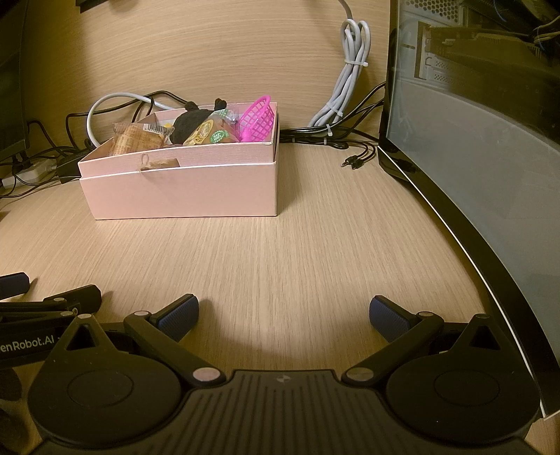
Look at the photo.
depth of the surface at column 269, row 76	34.7 centimetres
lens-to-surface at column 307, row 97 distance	36.7 centimetres
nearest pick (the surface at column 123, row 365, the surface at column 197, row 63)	The surface at column 123, row 365
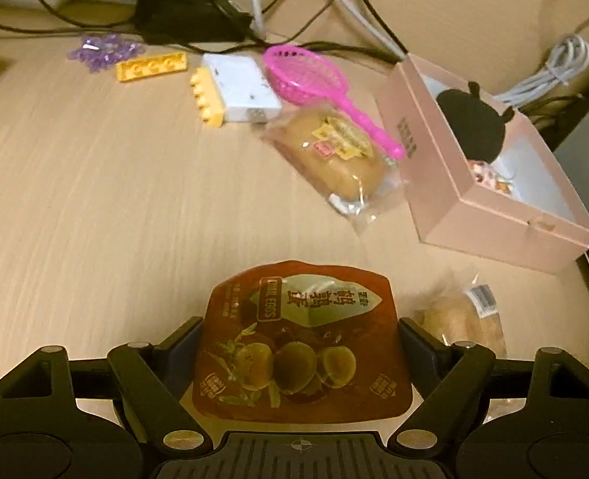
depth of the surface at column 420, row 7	38.9 centimetres
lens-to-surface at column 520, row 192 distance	42.0 centimetres
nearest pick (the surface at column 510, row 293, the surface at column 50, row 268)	The surface at column 50, row 268
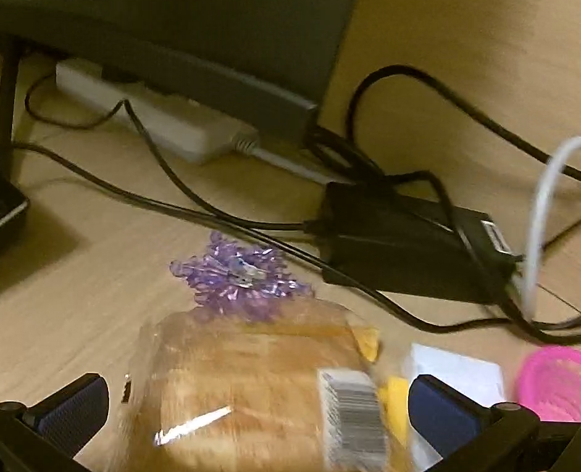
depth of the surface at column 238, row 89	17.0 centimetres
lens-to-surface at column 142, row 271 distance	21.9 centimetres
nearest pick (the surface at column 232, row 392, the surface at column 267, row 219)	The surface at column 232, row 392
